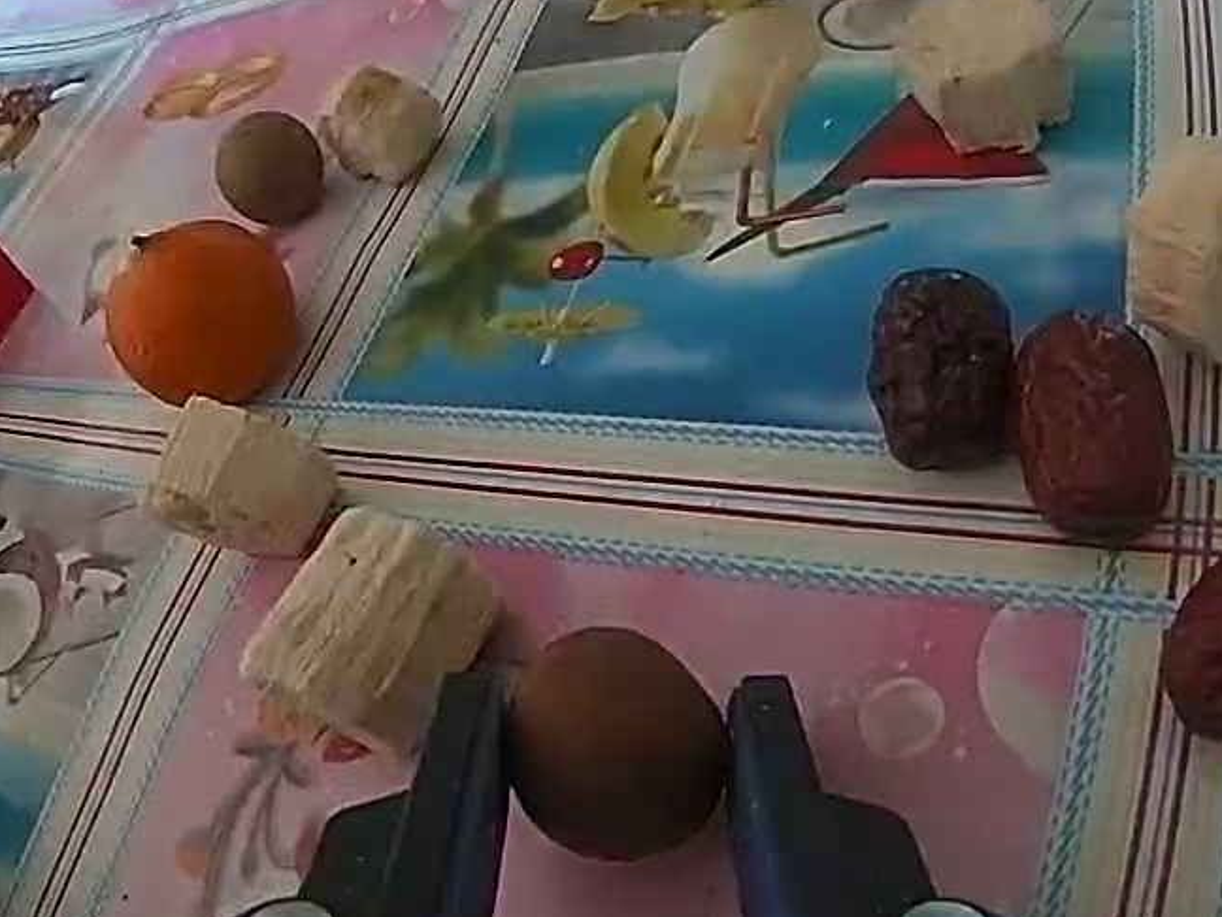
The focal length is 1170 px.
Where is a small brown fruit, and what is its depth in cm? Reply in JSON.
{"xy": [623, 740], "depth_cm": 11.2}
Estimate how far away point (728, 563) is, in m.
0.15
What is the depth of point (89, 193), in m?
0.28
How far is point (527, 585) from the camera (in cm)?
15.6
